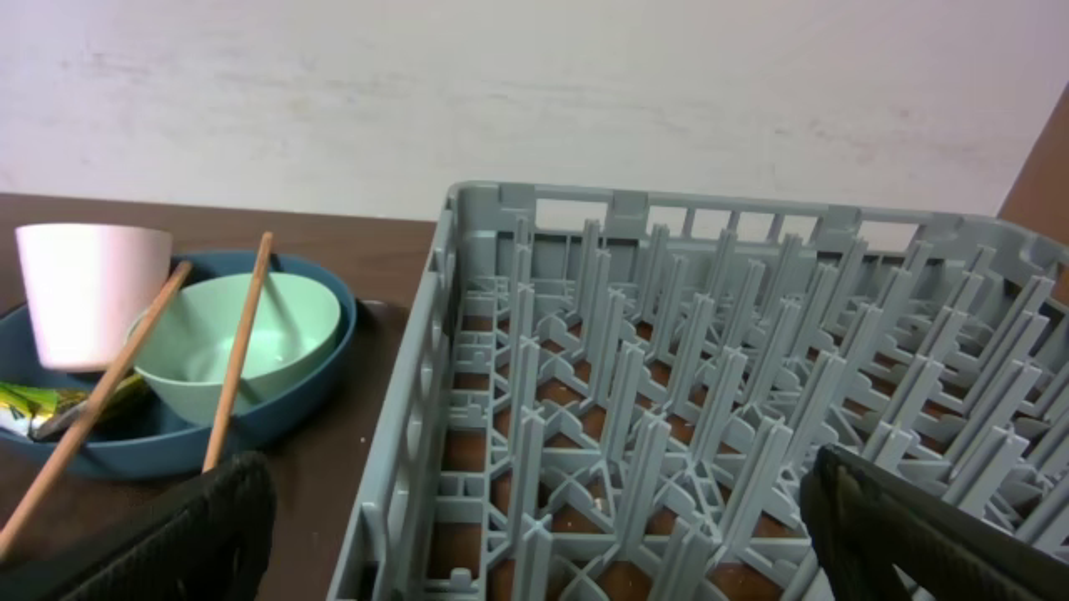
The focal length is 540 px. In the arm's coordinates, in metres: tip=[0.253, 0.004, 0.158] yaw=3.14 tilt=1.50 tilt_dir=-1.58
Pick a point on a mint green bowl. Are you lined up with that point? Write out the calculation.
Mint green bowl: pixel (184, 356)
Going straight down, the gripper lands: below the image
Error right in the image ≈ -0.217 m
Error up in the image ≈ 0.220 m
Image right, in the arm's axes = (cos(yaw), sin(yaw)) = (cos(3.14), sin(3.14)) = (-1.000, 0.002)
Image up, in the arm's axes = (-sin(yaw), cos(yaw)) = (-0.002, -1.000)
Move = error right × image right + error up × image up = -0.217 × (-1.000, 0.002) + 0.220 × (-0.002, -1.000) = (0.217, -0.220) m
New position = tip + move = (0.253, 0.004) + (0.217, -0.220) = (0.470, -0.216) m
Distance to move = √(0.217² + (-0.220)²) = 0.309 m
Lined up (within 0.02 m)? 0.309 ≥ 0.02, so no
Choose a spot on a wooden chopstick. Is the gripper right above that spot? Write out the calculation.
Wooden chopstick: pixel (79, 428)
Going straight down, the gripper lands: below the image
Error right in the image ≈ -0.199 m
Error up in the image ≈ 0.117 m
Image right, in the arm's axes = (cos(yaw), sin(yaw)) = (cos(3.14), sin(3.14)) = (-1.000, 0.002)
Image up, in the arm's axes = (-sin(yaw), cos(yaw)) = (-0.002, -1.000)
Move = error right × image right + error up × image up = -0.199 × (-1.000, 0.002) + 0.117 × (-0.002, -1.000) = (0.199, -0.117) m
New position = tip + move = (0.253, 0.004) + (0.199, -0.117) = (0.452, -0.113) m
Distance to move = √(0.199² + (-0.117)²) = 0.231 m
Lined up (within 0.02 m)? 0.231 ≥ 0.02, so no
